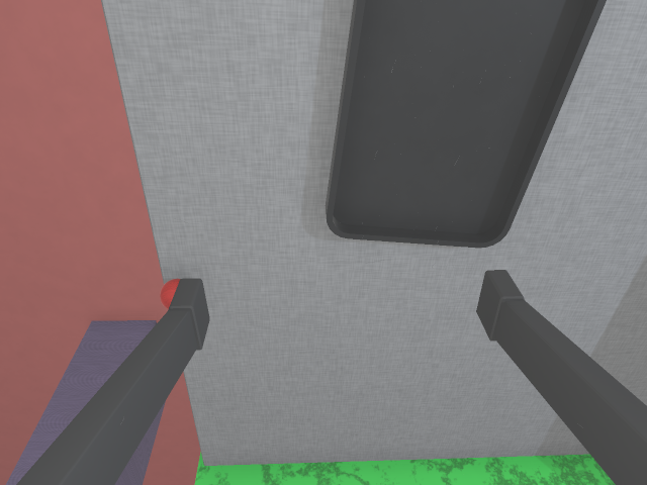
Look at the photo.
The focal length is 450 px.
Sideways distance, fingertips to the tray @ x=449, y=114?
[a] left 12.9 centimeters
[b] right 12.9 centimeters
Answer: [b]
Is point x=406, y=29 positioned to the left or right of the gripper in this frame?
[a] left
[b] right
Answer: [b]
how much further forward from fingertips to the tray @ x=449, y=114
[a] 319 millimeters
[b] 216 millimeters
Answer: [a]
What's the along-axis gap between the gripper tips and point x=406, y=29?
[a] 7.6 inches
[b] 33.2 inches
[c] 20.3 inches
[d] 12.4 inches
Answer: [d]
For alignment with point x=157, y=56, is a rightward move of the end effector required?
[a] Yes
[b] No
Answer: [b]
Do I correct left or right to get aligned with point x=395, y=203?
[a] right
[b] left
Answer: [a]
